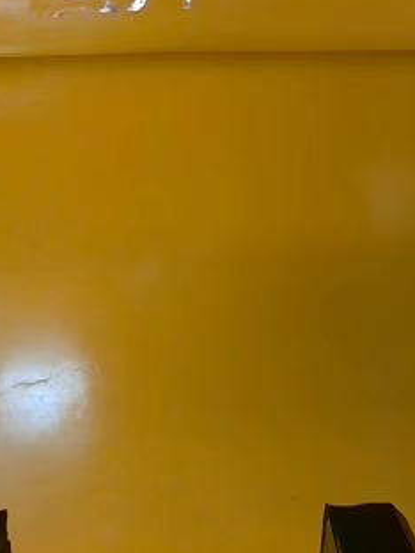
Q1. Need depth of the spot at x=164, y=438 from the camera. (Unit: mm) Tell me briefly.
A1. The spot at x=164, y=438 lies at roughly 263 mm from the camera.

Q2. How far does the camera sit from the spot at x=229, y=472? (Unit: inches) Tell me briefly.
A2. The z-distance from the camera to the spot at x=229, y=472 is 10.7 in.

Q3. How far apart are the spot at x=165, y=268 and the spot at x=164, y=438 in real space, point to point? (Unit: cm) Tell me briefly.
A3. The estimated distance from the spot at x=164, y=438 to the spot at x=165, y=268 is 7.0 cm.

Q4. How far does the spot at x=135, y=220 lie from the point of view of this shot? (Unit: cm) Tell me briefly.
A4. From where the picture was taken, the spot at x=135, y=220 is about 22.0 cm away.

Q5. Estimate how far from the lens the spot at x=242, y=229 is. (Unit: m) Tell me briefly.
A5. The spot at x=242, y=229 is at a depth of 0.224 m.

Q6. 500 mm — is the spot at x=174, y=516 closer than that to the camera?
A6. yep

